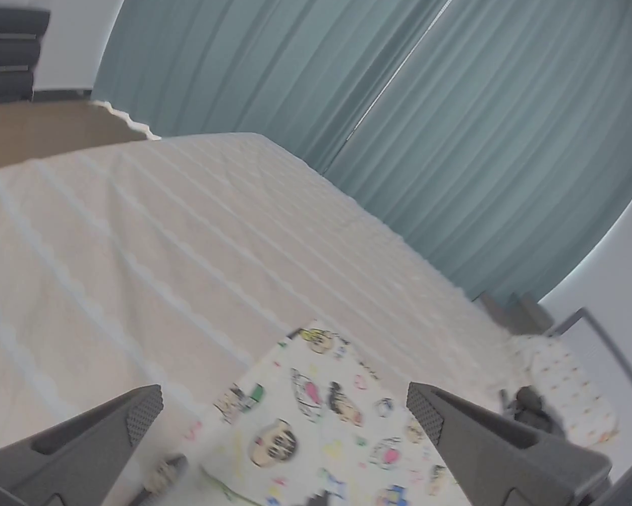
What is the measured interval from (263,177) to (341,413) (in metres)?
0.592

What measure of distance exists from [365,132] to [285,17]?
0.723 metres

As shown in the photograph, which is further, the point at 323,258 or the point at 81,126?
the point at 81,126

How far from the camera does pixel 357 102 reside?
1.181 meters

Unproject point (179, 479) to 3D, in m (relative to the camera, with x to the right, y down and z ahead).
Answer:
(-0.094, 0.167, 0.135)

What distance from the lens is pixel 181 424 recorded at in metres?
0.171

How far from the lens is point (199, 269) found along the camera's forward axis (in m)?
0.311

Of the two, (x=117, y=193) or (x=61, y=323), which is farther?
(x=117, y=193)

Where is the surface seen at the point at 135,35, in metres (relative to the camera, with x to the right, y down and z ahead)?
(-1.053, -1.361, 1.078)

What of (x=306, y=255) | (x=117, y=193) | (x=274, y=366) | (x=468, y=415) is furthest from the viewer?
(x=306, y=255)

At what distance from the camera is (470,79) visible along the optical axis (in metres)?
1.053

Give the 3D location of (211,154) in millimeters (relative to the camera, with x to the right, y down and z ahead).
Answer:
(-260, -253, 607)

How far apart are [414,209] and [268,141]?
32.91 inches

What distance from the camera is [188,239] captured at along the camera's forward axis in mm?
338

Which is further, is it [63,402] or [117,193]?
[117,193]

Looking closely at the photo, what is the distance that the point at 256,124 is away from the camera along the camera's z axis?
1.298 metres

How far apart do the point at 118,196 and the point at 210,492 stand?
371 mm

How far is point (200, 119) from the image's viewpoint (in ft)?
4.334

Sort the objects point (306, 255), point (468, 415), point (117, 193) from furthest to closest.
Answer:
point (306, 255), point (117, 193), point (468, 415)

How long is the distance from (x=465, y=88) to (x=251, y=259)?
53.37 inches

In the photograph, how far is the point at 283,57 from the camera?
1.130 m

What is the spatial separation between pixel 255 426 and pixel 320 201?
0.708m

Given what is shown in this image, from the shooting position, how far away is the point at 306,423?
240 mm
